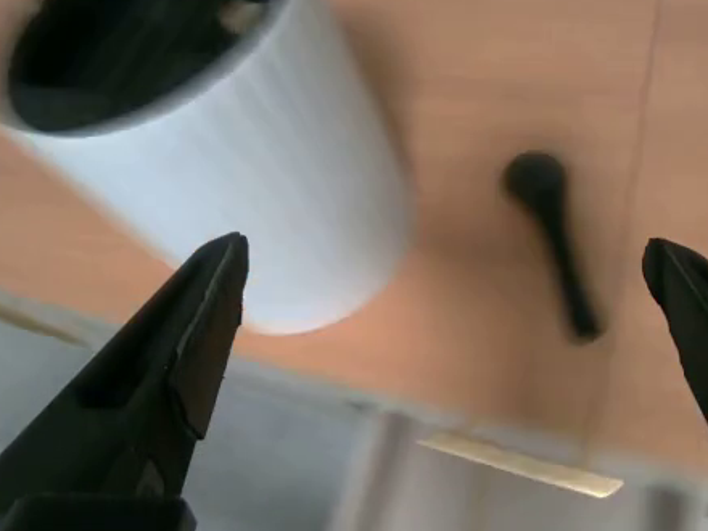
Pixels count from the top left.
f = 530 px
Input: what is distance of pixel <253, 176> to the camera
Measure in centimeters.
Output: Around 24.0 centimeters.
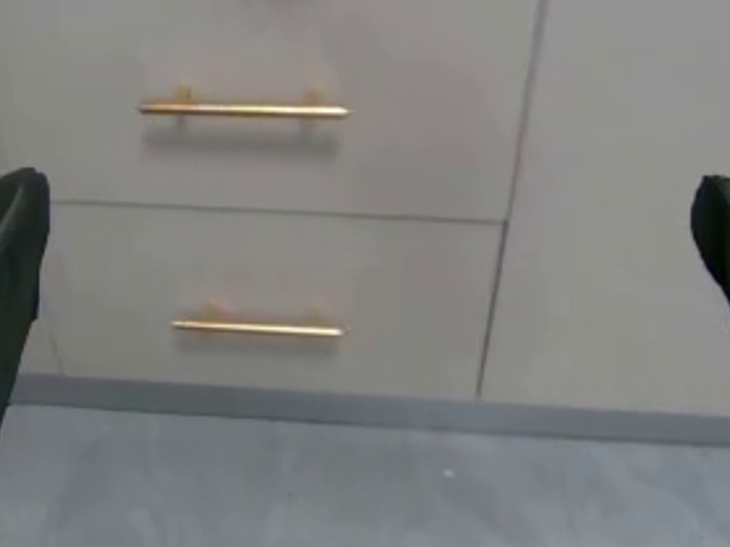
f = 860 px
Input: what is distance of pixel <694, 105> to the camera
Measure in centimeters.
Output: Around 62.0 centimeters.
